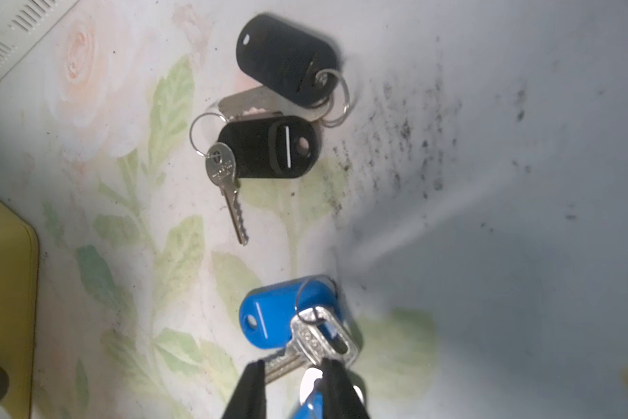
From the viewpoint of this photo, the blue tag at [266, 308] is 5.2 in away.
